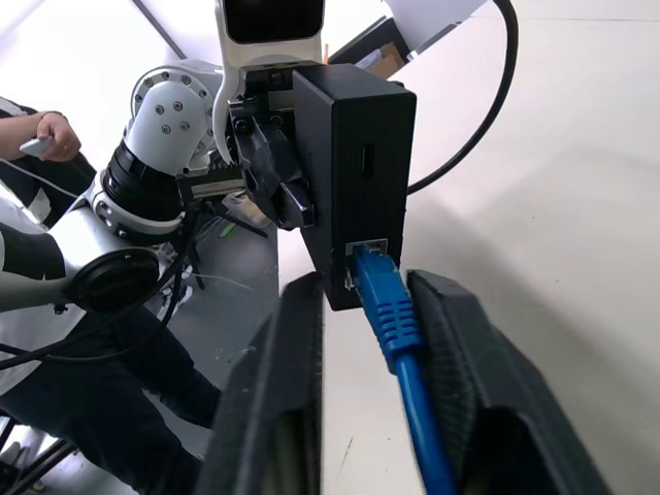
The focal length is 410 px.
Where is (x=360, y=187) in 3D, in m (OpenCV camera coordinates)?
(0.008, -0.014, 0.095)

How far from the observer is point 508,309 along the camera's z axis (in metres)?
0.21

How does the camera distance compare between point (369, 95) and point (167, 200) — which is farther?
point (167, 200)

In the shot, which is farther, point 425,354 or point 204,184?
point 204,184

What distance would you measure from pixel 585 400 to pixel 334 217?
0.475 feet

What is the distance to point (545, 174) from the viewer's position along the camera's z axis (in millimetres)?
265

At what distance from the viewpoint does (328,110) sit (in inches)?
3.44

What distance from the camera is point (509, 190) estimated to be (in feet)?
0.90

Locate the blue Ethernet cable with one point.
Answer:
[384, 301]

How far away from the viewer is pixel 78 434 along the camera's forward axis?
0.71 m

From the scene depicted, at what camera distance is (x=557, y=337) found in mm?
191

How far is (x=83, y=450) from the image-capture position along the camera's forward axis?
0.73m

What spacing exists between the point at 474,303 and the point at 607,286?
161 mm

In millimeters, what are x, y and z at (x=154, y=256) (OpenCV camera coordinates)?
(-119, 6, 284)

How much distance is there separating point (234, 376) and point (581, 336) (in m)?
0.18

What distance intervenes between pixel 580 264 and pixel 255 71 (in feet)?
0.60

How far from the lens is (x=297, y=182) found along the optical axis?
0.377 ft

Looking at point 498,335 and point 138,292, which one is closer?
point 498,335
